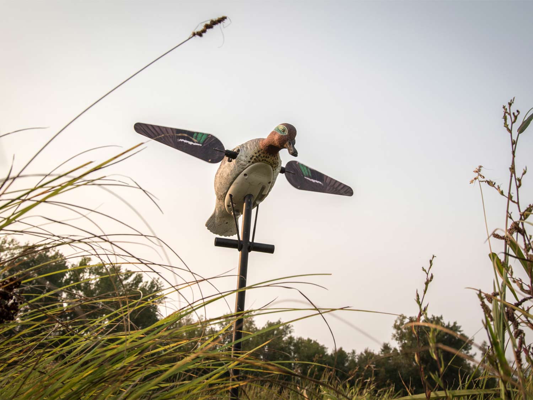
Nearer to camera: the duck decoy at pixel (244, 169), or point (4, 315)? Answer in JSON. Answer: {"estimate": "point (4, 315)"}
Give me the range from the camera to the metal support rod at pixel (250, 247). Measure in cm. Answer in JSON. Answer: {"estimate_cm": 135}
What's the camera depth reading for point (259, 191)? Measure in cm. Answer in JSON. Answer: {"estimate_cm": 145}
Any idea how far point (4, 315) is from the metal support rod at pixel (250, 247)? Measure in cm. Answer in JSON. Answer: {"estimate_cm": 62}
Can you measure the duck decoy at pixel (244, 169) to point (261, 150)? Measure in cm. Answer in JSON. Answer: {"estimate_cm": 6}
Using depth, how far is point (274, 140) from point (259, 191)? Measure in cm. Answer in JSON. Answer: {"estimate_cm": 14}
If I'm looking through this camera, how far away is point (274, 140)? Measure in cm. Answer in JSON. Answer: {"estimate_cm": 138}
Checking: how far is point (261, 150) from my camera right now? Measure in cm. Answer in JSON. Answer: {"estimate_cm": 140}
